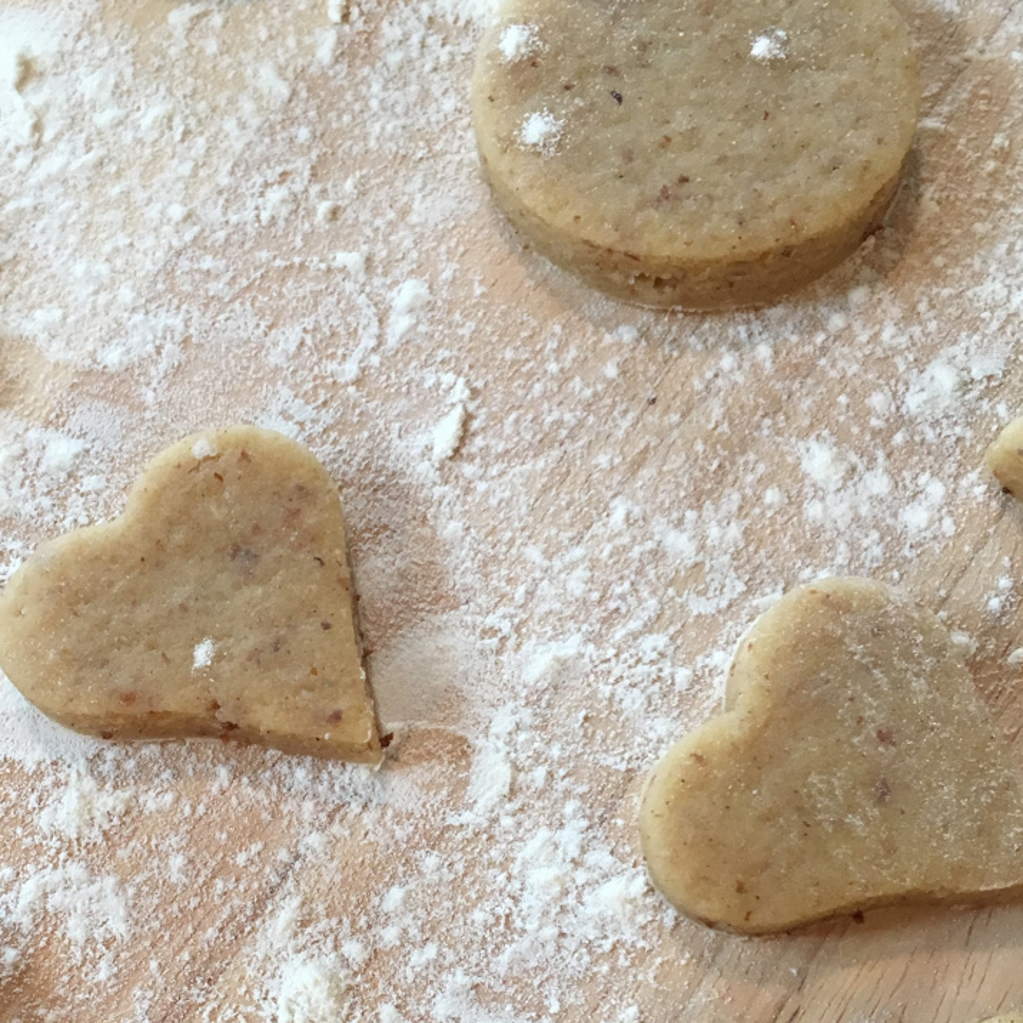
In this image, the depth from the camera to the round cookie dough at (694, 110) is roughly 30.2 centimeters.
